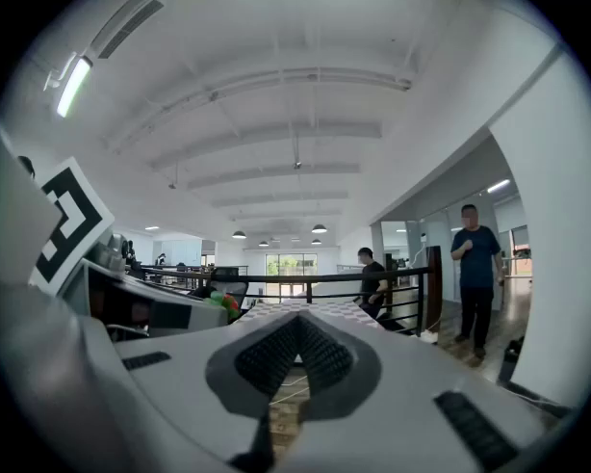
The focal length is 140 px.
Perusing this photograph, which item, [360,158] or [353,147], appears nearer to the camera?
[353,147]

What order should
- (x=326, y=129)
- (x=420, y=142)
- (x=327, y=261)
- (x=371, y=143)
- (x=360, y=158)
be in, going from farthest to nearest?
(x=327, y=261), (x=360, y=158), (x=371, y=143), (x=326, y=129), (x=420, y=142)

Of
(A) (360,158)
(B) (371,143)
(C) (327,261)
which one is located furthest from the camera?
(C) (327,261)

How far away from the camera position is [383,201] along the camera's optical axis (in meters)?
2.660

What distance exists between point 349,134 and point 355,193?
234.5 cm

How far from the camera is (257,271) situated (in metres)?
7.171

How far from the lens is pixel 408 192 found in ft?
6.228

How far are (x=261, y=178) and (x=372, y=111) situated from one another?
3.300 meters

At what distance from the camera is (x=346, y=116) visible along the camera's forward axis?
2092 mm

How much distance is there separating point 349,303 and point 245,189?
4599 mm

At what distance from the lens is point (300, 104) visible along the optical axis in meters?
1.958

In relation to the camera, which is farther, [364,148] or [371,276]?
[364,148]

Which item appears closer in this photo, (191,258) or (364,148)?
(364,148)

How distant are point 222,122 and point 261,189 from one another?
2.576 metres

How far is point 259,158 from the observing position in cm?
338.3

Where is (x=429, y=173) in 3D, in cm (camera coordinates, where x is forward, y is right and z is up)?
(137.4, 172.3, 81.5)

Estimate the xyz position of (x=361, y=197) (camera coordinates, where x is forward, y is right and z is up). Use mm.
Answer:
(3911, 1907, 1151)

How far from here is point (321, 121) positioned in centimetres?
227.4

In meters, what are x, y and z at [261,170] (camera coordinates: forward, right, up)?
(3.820, -0.961, 1.828)

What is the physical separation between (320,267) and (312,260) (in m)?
0.511

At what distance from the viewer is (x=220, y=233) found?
6008 mm

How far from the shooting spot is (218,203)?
5.288 meters

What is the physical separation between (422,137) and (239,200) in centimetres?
544.2
